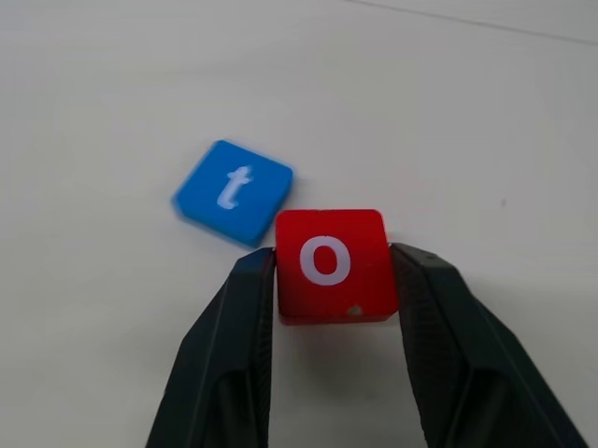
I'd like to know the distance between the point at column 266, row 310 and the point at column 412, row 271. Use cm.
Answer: 3.4
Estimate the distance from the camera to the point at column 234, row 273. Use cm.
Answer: 7.8
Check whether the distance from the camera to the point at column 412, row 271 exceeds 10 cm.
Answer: No
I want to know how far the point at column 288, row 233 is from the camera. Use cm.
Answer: 10.1
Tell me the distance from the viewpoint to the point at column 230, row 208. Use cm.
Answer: 11.9
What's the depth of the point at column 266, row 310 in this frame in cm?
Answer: 7.4
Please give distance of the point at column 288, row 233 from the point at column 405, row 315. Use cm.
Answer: 3.7
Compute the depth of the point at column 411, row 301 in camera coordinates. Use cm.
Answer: 8.3
